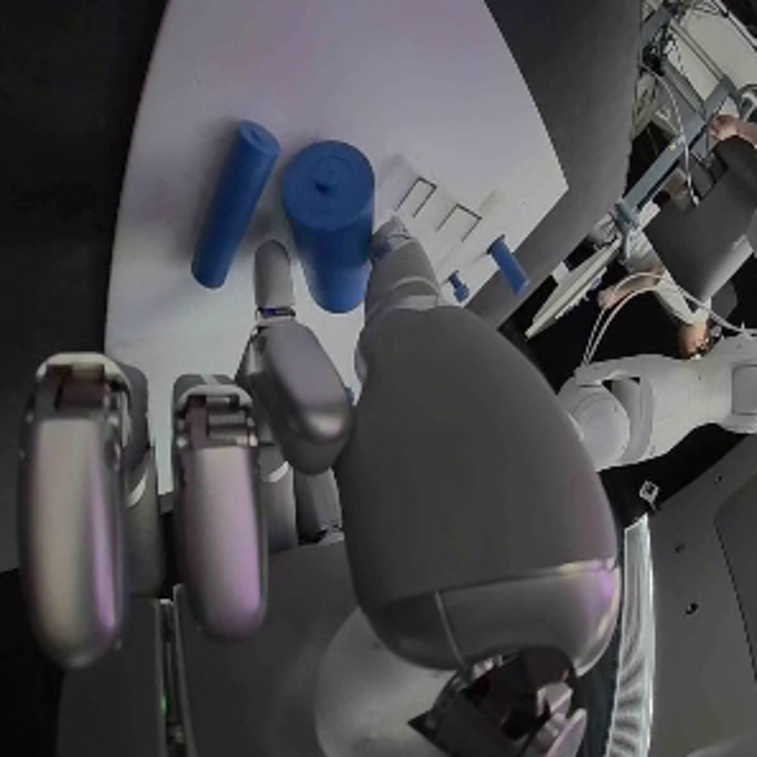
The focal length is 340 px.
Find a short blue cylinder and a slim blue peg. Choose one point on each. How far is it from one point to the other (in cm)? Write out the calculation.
Short blue cylinder: at (335, 223), depth ≈ 11.0 cm
Slim blue peg: at (233, 200), depth ≈ 10.2 cm
Gap in the image plane ≈ 3.3 cm
Depth gap = 11.0 - 10.2 = 0.8 cm
Straight-line distance = √(gap in the image plane² + depth gap²) = √(3.3² + 0.8²) = 3.4 cm
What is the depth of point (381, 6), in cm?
9.1
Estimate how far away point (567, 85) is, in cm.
18.1
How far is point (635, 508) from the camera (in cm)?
219.4
